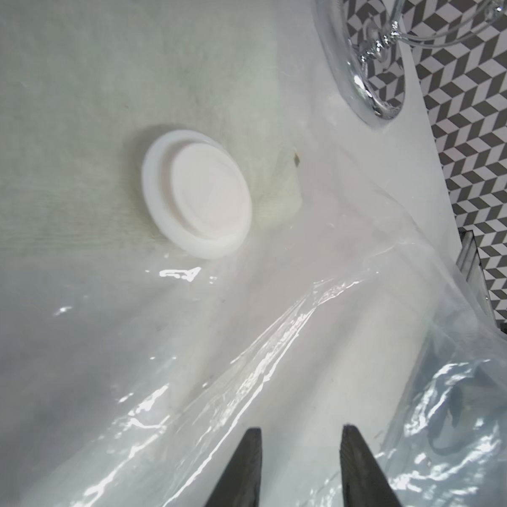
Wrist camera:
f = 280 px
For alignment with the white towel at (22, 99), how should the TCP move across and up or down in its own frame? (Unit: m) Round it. left: 0.09, up: 0.09
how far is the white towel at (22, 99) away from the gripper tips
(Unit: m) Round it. 0.13
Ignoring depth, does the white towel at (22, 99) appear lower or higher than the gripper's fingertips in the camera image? higher
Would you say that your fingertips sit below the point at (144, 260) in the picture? yes
